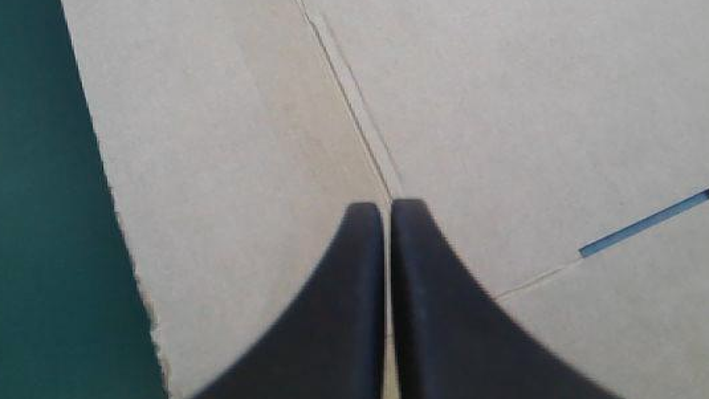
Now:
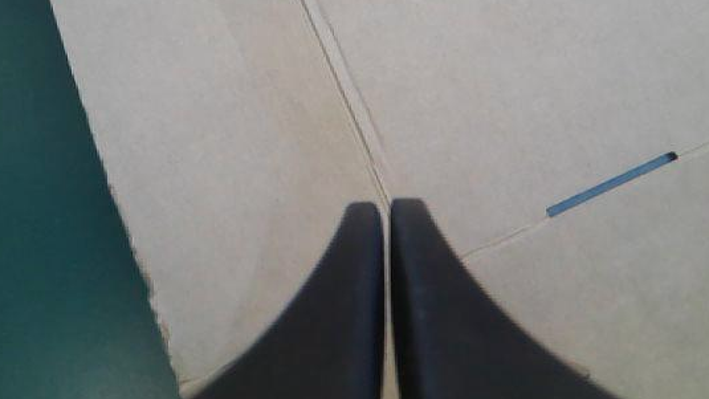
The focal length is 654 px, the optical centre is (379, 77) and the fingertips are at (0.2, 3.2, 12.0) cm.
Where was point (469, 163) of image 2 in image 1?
[495, 201]
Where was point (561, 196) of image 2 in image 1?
[593, 236]
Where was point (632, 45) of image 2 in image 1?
[660, 81]
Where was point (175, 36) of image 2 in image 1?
[192, 71]
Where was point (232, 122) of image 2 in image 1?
[246, 154]
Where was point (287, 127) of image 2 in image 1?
[302, 161]
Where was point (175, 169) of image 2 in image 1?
[186, 198]
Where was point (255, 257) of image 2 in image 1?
[266, 291]
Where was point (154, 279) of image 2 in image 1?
[157, 310]
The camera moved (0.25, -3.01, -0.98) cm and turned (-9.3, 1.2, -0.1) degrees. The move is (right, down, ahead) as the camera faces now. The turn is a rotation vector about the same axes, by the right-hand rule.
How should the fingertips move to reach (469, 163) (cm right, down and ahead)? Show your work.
Match in image 1: (495, 201)
Lens distortion: small
Without the rotation = (495, 201) rotated by (9.3, -1.2, 0.1) degrees = (479, 93)
Disparity in y = 93 - 163 = -70 px
Pixels from centre = 93 - 77 = 16 px
Depth = (focal length * move down - pixels from centre * move ahead) / disparity = (654 * (-3.01) - 16 * (-0.98)) / (-70) = (-1968.54 - (-15.68)) / (-70) = -1952.86 / (-70) = 27.9 cm
Right of the camera = (x - centre x) * depth / focal length = (469 - 379) * 27.9 / 654 = 3.8 cm
Down from the camera = (y - centre y) * depth / focal length = (163 - 77) * 27.9 / 654 = 3.7 cm
Offset = (right, down, depth) - fingertips = (3.8, 3.7, 27.9) - (0.2, 3.2, 12.0) = (3.6, 0.5, 15.9) cm
If I closed now, would that point be between the fingertips? no
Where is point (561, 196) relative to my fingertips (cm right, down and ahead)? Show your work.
Match in image 1: (593, 236)
Lens distortion: small
Without the rotation = (593, 236) rotated by (9.3, -1.2, 0.1) degrees = (573, 127)
Disparity in y = 127 - 196 = -69 px
Pixels from centre = 127 - 77 = 50 px
Depth = (focal length * move down - pixels from centre * move ahead) / disparity = (654 * (-3.01) - 50 * (-0.98)) / (-69) = (-1968.54 - (-49)) / (-69) = -1919.54 / (-69) = 27.8 cm
Right of the camera = (x - centre x) * depth / focal length = (561 - 379) * 27.8 / 654 = 7.7 cm
Down from the camera = (y - centre y) * depth / focal length = (196 - 77) * 27.8 / 654 = 5.1 cm
Offset = (right, down, depth) - fingertips = (7.7, 5.1, 27.8) - (0.2, 3.2, 12.0) = (7.5, 1.9, 15.8) cm
If I closed now, would that point be between the fingertips? no
